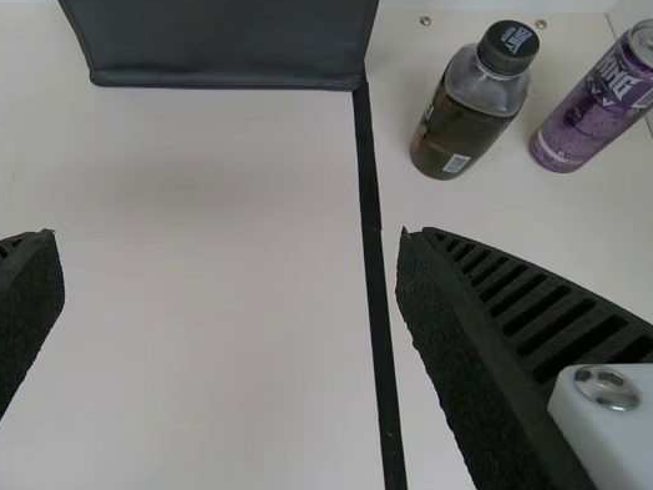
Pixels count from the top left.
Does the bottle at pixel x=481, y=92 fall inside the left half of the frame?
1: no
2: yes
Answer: 1
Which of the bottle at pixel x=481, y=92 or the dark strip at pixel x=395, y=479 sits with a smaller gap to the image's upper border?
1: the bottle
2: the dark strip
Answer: 1
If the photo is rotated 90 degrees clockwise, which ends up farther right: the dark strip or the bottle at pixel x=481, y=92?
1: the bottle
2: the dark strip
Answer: 1
